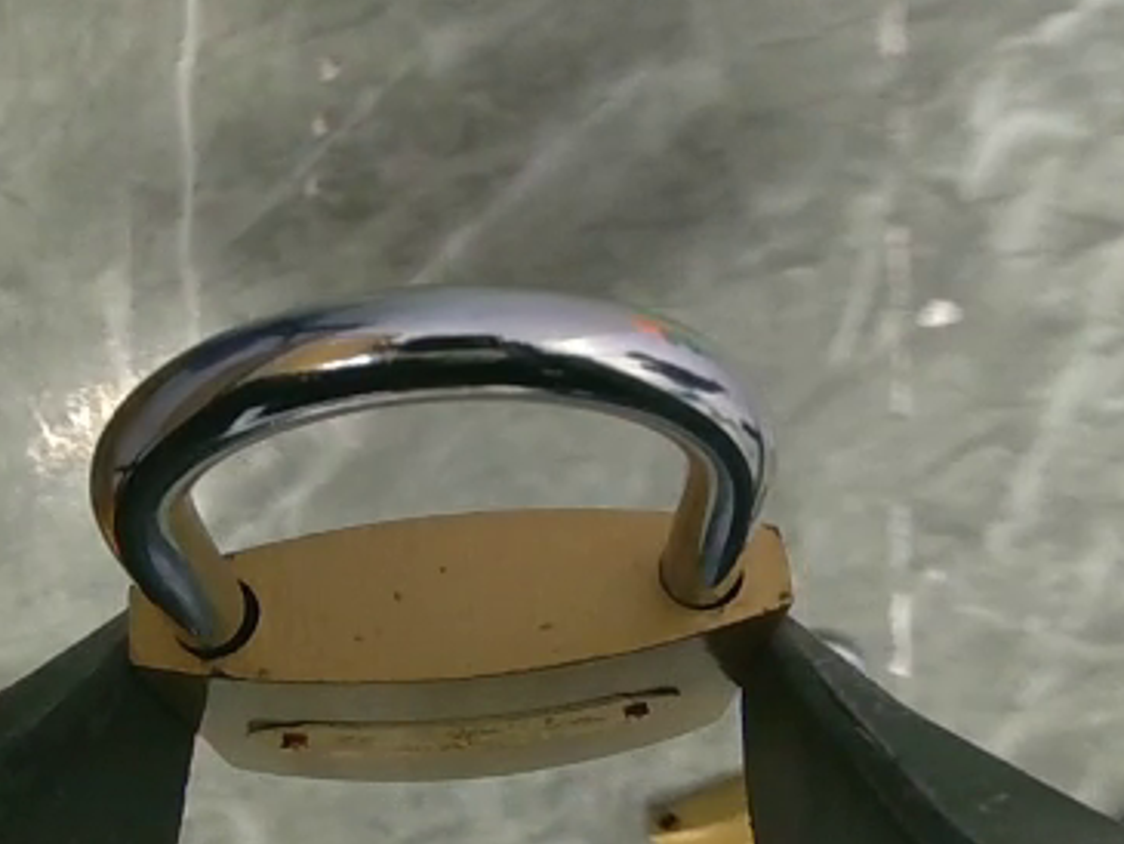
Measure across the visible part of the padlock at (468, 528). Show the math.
Physical size ≈ 5.7 cm
Endpoints: (134, 589), (764, 476)
Size in the image = √((764 − 134)² + (589 − 476)²) = 640 px
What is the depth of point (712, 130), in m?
0.220
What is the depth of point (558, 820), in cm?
28.2
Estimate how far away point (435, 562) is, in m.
0.126
